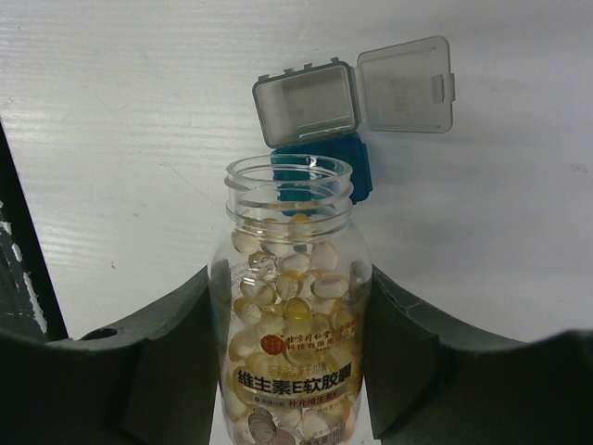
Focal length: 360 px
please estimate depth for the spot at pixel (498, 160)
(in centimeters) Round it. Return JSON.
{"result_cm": 16}
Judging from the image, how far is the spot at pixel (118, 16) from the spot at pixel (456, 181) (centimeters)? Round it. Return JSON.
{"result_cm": 16}
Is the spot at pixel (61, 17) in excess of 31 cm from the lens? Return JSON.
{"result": false}
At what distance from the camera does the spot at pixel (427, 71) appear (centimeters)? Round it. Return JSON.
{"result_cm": 11}
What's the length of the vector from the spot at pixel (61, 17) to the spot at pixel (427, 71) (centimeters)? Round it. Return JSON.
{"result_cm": 15}
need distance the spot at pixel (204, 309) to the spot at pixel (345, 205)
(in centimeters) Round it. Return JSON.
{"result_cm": 5}
